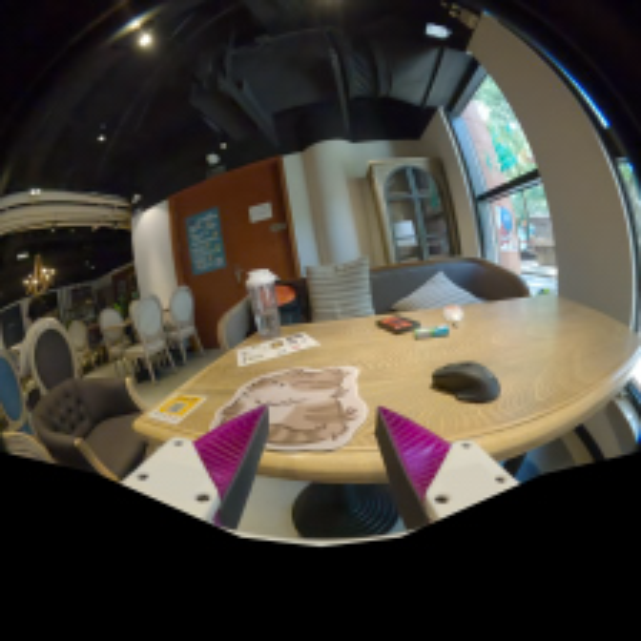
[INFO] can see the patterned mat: Yes.
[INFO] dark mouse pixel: 465,379
